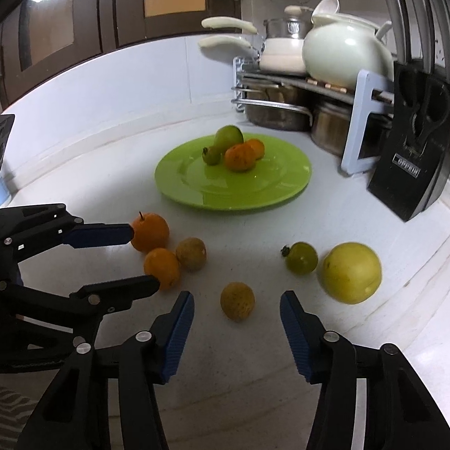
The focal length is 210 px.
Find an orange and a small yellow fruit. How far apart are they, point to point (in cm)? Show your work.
Orange: pixel (161, 263), depth: about 16.5 cm
Small yellow fruit: pixel (236, 297), depth: about 14.9 cm
Gap in the image plane: about 6.5 cm
Depth gap = 16.5 - 14.9 = 1.6 cm
Total distance = sqrt(gap in the image plane^2 + depth gap^2) = sqrt(6.5^2 + 1.6^2) = 6.7 cm
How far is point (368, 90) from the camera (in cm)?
18.3
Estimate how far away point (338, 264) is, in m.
0.14
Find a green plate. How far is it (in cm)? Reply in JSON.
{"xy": [281, 175], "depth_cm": 27.9}
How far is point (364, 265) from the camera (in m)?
0.14
